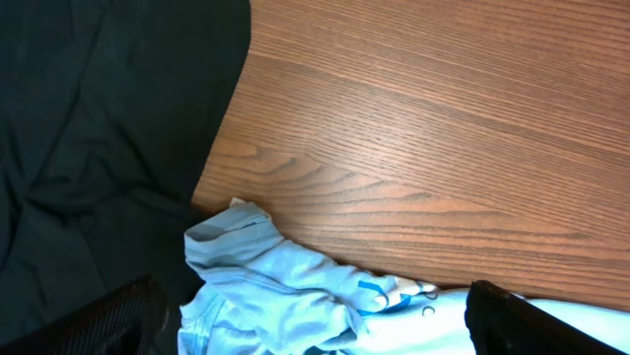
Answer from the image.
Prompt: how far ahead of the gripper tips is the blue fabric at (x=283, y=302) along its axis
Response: 15.7 centimetres

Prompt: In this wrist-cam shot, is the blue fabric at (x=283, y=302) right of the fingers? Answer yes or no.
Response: No

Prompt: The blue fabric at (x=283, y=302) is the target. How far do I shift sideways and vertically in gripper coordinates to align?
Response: 3.2 centimetres left, then 17.5 centimetres down

